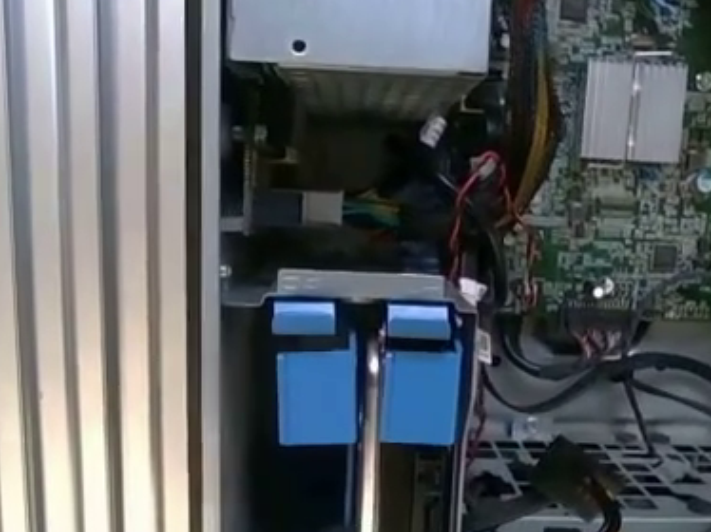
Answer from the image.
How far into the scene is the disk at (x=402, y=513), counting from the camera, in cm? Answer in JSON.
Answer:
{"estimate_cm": 21.3}
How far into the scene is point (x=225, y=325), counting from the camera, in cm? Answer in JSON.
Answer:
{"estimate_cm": 19.9}
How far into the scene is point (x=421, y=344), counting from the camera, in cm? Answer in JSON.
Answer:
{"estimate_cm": 20.4}
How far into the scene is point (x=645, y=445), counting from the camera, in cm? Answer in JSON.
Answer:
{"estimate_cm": 34.8}
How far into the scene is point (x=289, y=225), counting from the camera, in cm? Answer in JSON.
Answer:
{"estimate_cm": 21.6}
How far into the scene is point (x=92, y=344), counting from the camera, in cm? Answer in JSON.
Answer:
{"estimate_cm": 36.2}
